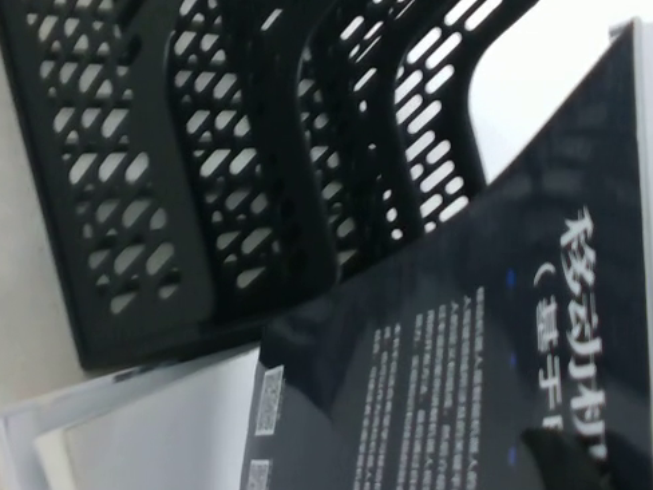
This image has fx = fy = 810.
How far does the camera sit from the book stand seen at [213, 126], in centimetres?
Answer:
44.2
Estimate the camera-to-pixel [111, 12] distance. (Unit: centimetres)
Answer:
36.2
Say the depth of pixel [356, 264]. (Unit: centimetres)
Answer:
49.6
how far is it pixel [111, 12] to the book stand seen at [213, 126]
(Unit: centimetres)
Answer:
9.4
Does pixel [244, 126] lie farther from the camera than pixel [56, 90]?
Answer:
Yes.
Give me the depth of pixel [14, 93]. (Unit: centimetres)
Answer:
40.9
